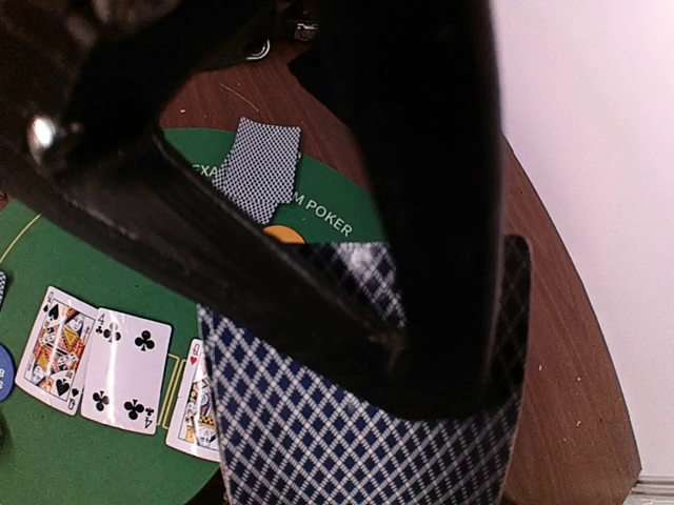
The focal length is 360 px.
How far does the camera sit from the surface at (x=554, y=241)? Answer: 43.7 centimeters.
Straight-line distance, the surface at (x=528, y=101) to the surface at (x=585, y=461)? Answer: 49.9 centimeters.
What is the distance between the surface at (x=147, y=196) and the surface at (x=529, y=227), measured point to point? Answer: 47.0 centimeters.
